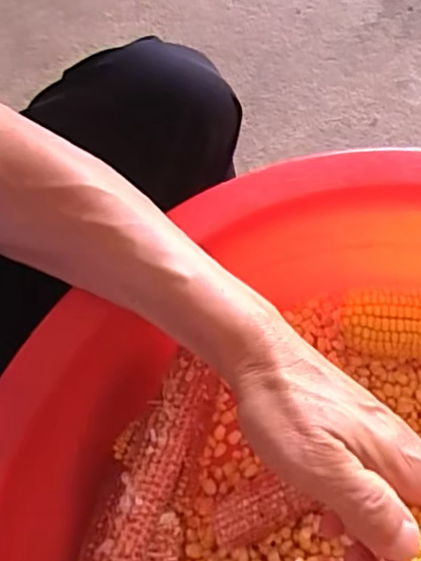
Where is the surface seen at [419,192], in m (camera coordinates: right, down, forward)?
(0.142, -0.060, 0.379)

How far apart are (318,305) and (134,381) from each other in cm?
16.0

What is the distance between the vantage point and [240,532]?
0.410 metres

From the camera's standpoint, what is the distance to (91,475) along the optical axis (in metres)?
0.417

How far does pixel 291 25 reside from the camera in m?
0.953

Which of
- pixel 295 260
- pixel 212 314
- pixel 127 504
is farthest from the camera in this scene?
pixel 295 260

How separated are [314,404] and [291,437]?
0.019 metres

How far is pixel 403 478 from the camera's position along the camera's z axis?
0.891 feet

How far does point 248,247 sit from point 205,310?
0.117 meters

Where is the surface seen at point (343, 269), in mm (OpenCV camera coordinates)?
(107, -10, 460)

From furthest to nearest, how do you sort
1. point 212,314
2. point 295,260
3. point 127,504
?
point 295,260 > point 127,504 > point 212,314

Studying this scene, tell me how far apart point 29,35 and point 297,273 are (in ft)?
2.486

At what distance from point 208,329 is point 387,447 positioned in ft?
0.332

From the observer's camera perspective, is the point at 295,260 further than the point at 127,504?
Yes

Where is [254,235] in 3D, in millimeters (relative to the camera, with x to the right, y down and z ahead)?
(31, -33, 400)

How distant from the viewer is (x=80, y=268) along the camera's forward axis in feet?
1.083

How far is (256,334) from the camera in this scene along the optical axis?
0.976 feet

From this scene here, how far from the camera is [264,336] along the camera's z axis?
0.979 ft

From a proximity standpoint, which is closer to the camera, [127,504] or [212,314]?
[212,314]

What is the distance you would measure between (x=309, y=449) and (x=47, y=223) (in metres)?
0.176

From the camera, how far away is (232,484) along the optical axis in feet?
1.482

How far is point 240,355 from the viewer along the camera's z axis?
0.979ft
